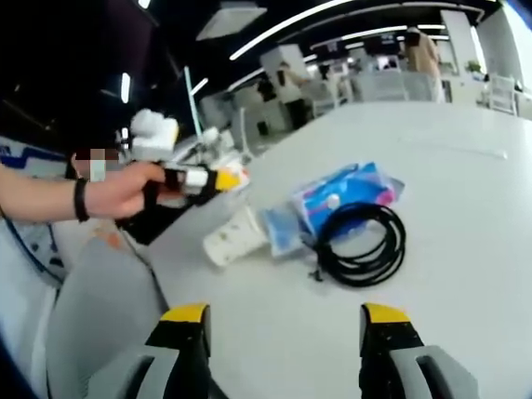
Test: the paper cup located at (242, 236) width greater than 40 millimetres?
yes

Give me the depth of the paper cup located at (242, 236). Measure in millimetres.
253 millimetres

